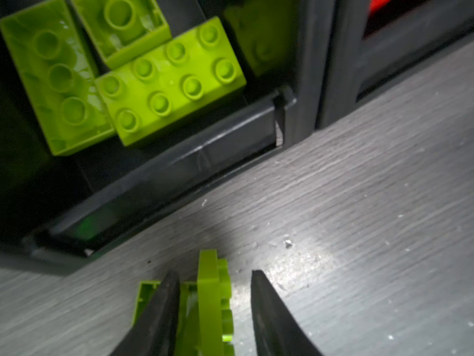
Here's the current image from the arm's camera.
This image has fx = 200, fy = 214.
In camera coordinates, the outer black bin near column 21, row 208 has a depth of 7.1cm.
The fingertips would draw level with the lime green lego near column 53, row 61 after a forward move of 4.6cm.
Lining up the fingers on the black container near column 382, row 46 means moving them 5.5cm to the right and 9.3cm up.
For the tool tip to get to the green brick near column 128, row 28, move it 3.7cm to the left, 10.1cm up and 4.2cm forward.
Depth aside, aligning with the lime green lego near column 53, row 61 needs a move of 7.7cm to the left and 8.9cm up.
